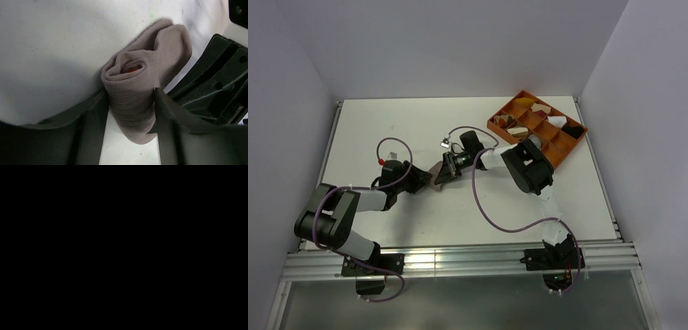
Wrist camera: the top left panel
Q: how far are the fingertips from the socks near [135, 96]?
1.4 centimetres.
